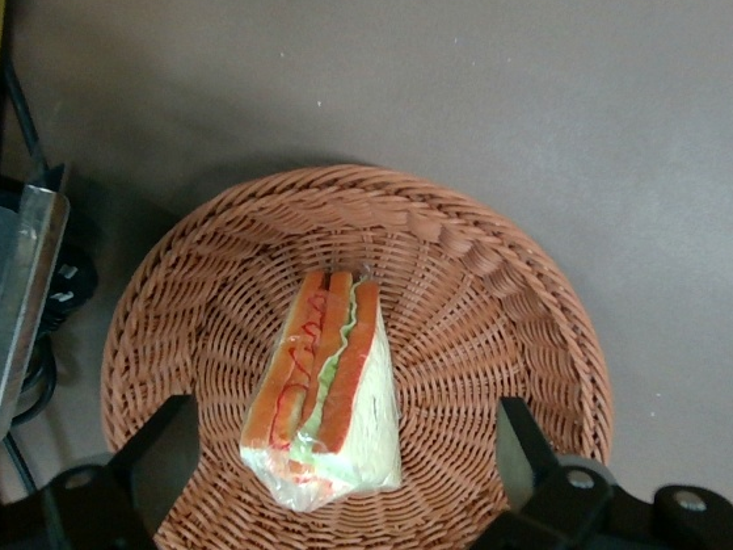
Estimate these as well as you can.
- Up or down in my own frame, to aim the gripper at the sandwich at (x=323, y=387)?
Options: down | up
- down
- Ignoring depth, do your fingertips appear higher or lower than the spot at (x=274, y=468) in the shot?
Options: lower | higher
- higher
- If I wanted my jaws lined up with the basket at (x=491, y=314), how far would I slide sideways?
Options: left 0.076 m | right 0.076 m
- right 0.076 m
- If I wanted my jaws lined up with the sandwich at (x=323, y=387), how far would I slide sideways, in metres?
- Left 0.017 m
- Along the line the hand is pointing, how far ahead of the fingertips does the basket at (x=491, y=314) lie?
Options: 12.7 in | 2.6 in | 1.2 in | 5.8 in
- 5.8 in
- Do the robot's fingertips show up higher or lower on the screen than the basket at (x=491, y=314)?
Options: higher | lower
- lower
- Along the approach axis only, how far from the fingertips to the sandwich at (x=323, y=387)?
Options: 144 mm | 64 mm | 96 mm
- 64 mm
